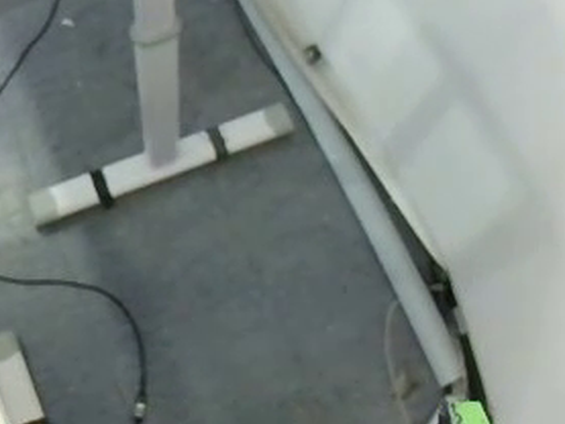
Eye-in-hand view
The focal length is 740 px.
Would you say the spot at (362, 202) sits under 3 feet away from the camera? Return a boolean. False
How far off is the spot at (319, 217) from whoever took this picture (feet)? 4.2 feet.
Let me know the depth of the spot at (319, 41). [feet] 4.0 feet.
